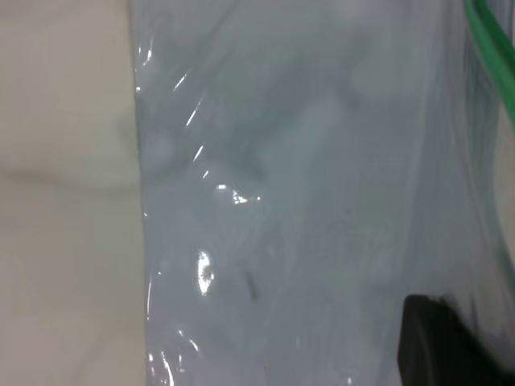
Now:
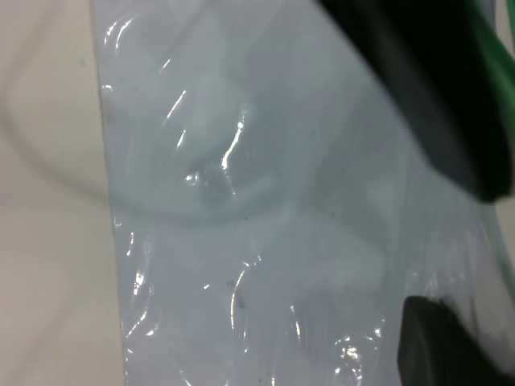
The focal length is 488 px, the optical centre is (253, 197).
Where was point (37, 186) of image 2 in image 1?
[21, 205]
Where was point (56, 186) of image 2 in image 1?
[37, 201]
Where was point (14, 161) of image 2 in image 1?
out of view
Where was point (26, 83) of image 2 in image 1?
out of view
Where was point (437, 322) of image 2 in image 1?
on the gripper
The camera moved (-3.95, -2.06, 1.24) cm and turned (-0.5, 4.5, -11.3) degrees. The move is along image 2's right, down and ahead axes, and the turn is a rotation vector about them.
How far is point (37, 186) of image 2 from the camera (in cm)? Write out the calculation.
Same point in image 1: (21, 205)
Lens distortion: small
Corrected for the turn = (21, 205) rotated by (0.5, -4.5, 11.3) degrees = (-24, 150)
Shift in x = -24 - 37 = -61 px
Pixels from centre = -24 - 253 = -277 px
Depth = (focal length × move right - pixels from centre × move ahead) / shift = (488 × (-3.95) - (-277) × 1.24) / (-61) = (-1927.6 - (-343.48)) / (-61) = -1584.12 / (-61) = 26.0 cm
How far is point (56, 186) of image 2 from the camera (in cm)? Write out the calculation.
Same point in image 1: (37, 201)
Lens distortion: small
Corrected for the turn = (37, 201) rotated by (0.5, -4.5, 11.3) degrees = (-6, 149)
Shift in x = -6 - 56 = -62 px
Pixels from centre = -6 - 253 = -259 px
Depth = (focal length × move right - pixels from centre × move ahead) / shift = (488 × (-3.95) - (-259) × 1.24) / (-62) = (-1927.6 - (-321.16)) / (-62) = -1606.44 / (-62) = 25.9 cm
